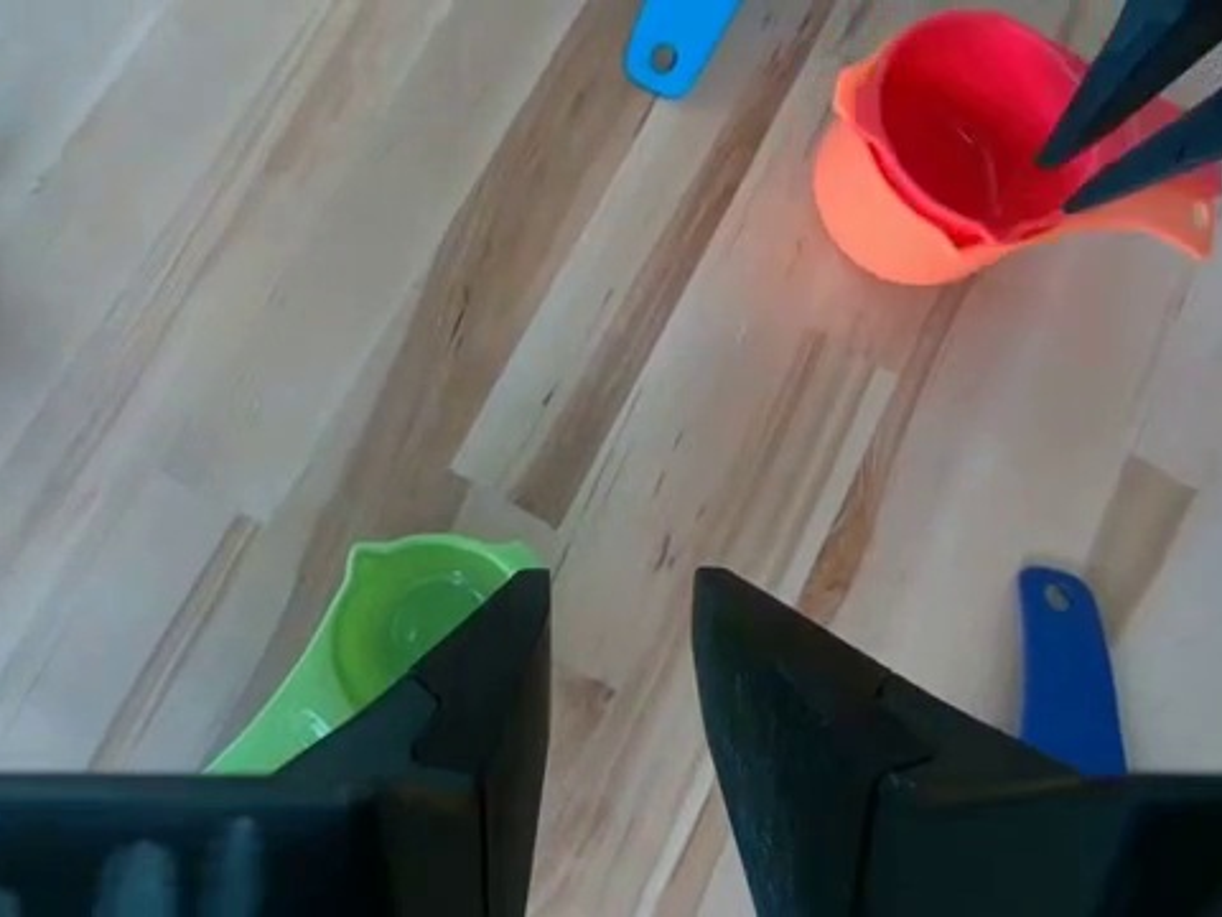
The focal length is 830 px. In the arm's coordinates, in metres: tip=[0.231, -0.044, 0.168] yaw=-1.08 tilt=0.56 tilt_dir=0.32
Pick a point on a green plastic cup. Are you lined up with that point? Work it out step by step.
Green plastic cup: pixel (423, 576)
Where the gripper would land: (531, 624)
Offset right in the image ≈ -0.035 m
Offset up in the image ≈ 0.014 m
Image right, in the arm's axes = (cos(yaw), sin(yaw)) = (cos(-1.08), sin(-1.08)) = (0.471, -0.882)
Image up, in the arm's axes = (-sin(yaw), cos(yaw)) = (0.882, 0.471)
Move = offset right × image right + offset up × image up = -0.035 × (0.471, -0.882) + 0.014 × (0.882, 0.471) = (-0.004, 0.037) m
New position = tip + move = (0.231, -0.044) + (-0.004, 0.037) = (0.227, -0.007) m
Length of the move = √((-0.004)² + 0.037²) = 0.037 m
Lined up (within 0.02 m)? 0.037 ≥ 0.02, so no
